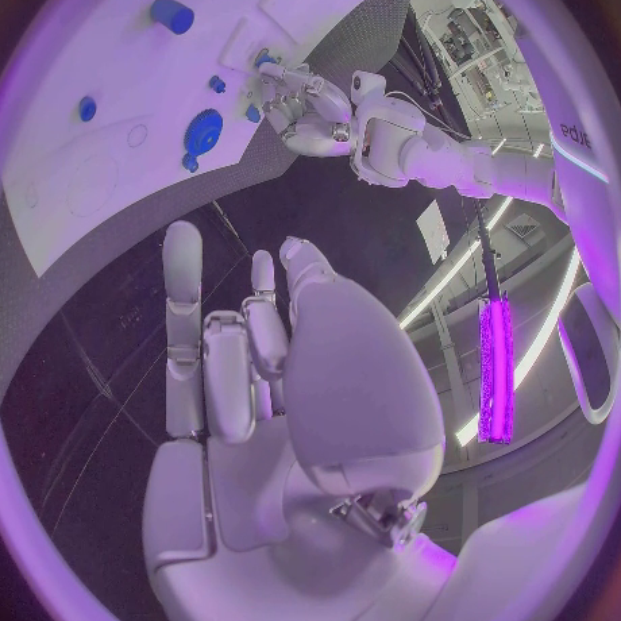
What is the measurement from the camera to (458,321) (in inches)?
92.14

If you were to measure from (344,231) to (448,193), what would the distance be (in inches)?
31.34

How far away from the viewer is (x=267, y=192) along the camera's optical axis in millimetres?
937

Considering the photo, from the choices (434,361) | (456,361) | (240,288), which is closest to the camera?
(240,288)

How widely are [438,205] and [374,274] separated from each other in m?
0.599

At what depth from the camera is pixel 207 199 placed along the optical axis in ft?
1.194

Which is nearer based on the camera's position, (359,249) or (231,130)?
(231,130)

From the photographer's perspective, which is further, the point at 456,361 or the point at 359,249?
the point at 456,361

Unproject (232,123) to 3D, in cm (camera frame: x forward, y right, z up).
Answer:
(22.5, -12.7, 25.2)

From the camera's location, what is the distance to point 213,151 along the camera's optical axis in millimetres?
246

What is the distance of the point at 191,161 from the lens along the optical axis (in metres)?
0.198

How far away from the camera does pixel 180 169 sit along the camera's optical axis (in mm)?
206

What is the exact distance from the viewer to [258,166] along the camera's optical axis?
0.461m

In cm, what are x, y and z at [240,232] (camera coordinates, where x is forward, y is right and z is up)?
(100.1, -41.3, 37.3)

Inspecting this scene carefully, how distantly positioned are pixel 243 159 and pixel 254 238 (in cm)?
68.4

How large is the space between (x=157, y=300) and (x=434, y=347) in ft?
10.562

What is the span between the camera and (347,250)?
1.063 metres

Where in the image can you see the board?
(112, 172)
